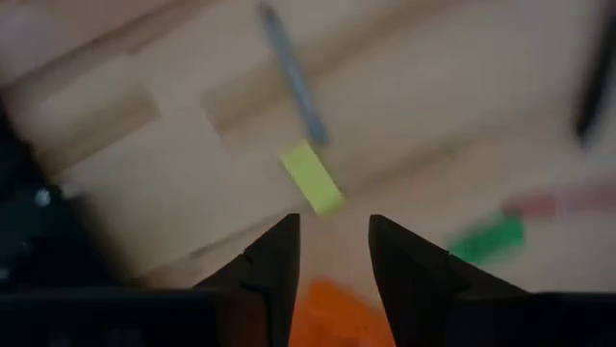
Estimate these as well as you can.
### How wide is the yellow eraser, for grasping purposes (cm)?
About 2.1 cm across.

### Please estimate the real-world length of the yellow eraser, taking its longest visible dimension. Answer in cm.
Estimated 4.7 cm.

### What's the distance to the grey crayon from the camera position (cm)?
Looks like 19.2 cm.

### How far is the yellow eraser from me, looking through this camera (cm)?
Around 20.0 cm.

